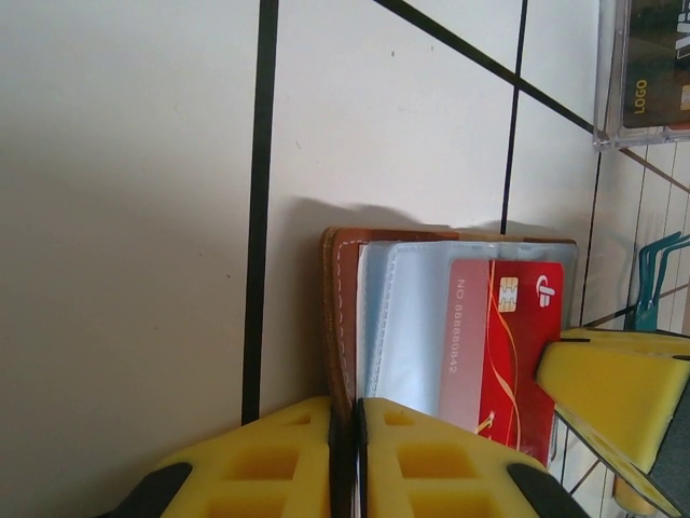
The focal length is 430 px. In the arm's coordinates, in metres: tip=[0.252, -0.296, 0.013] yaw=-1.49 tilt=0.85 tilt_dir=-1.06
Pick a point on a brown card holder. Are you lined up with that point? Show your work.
Brown card holder: pixel (341, 243)
Where the gripper would land if lowered straight down: (349, 416)
Gap right in the image ≈ -0.004 m
Gap up in the image ≈ 0.038 m
Image right, in the arm's axes = (cos(yaw), sin(yaw)) = (cos(-1.49), sin(-1.49)) = (0.081, -0.997)
Image up, in the arm's axes = (-sin(yaw), cos(yaw)) = (0.997, 0.081)
Move = gap right × image right + gap up × image up = -0.004 × (0.081, -0.997) + 0.038 × (0.997, 0.081) = (0.038, 0.007) m
Goal = tip + move = (0.252, -0.296) + (0.038, 0.007) = (0.290, -0.289) m
Length of the move = √(0.038² + 0.007²) = 0.039 m
Lined up (within 0.02 m)? 0.039 ≥ 0.02, so no
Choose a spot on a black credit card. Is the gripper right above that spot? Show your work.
Black credit card: pixel (658, 58)
Where the gripper would land if lowered straight down: (349, 416)
Gap right in the image ≈ 0.187 m
Gap up in the image ≈ 0.112 m
Image right, in the arm's axes = (cos(yaw), sin(yaw)) = (cos(-1.49), sin(-1.49)) = (0.081, -0.997)
Image up, in the arm's axes = (-sin(yaw), cos(yaw)) = (0.997, 0.081)
Move = gap right × image right + gap up × image up = 0.187 × (0.081, -0.997) + 0.112 × (0.997, 0.081) = (0.127, -0.177) m
Goal = tip + move = (0.252, -0.296) + (0.127, -0.177) = (0.379, -0.473) m
Length of the move = √(0.127² + (-0.177)²) = 0.218 m
Lined up (within 0.02 m)? 0.218 ≥ 0.02, so no
